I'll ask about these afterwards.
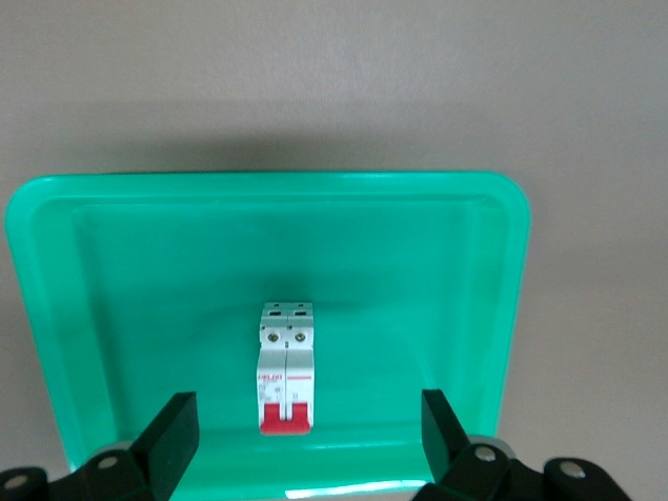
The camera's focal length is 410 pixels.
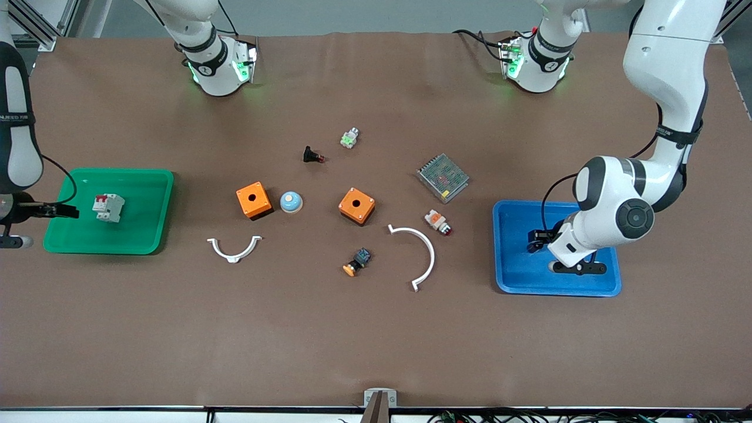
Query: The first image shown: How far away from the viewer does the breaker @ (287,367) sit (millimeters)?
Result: 252
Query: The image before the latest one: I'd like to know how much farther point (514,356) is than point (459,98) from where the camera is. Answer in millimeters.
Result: 68
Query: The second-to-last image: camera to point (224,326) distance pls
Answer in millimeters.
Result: 308
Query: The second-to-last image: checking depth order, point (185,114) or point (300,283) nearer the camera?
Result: point (185,114)
